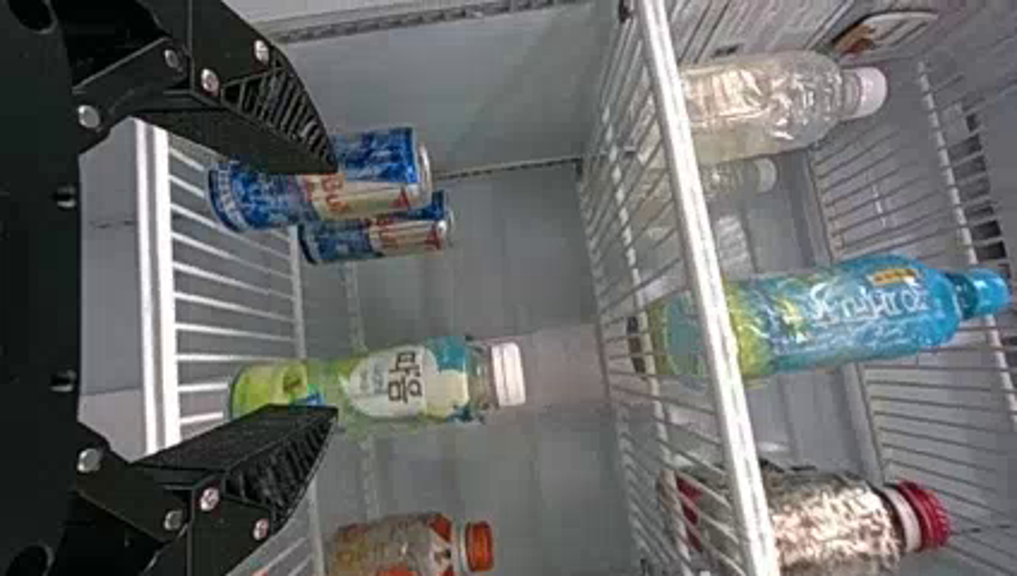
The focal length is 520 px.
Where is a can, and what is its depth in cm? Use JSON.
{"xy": [413, 231], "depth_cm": 45.6}
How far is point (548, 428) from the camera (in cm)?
60.5
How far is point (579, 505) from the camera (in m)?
0.594
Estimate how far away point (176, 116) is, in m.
0.124
